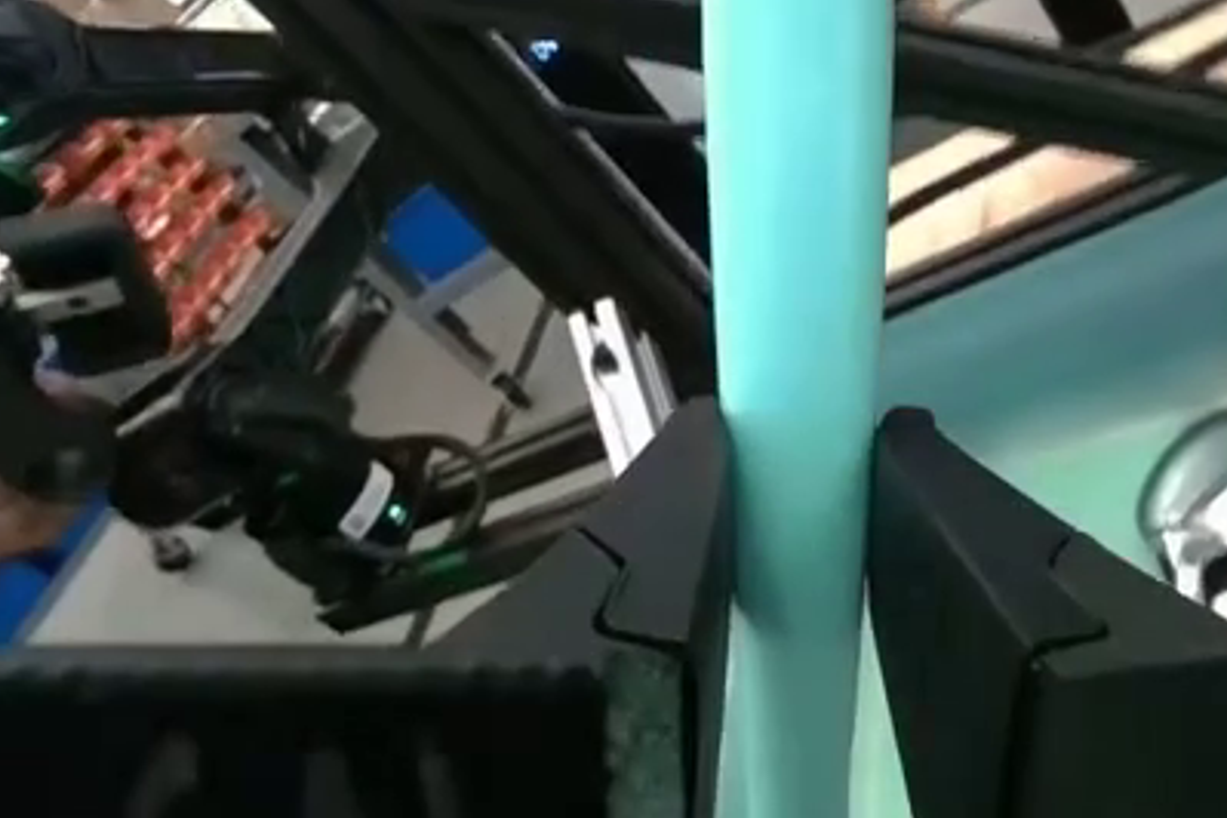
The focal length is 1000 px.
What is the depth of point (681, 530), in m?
0.075
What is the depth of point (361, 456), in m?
0.477
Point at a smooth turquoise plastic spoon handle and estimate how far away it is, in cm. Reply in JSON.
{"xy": [794, 121], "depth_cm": 8.5}
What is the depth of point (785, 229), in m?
0.087
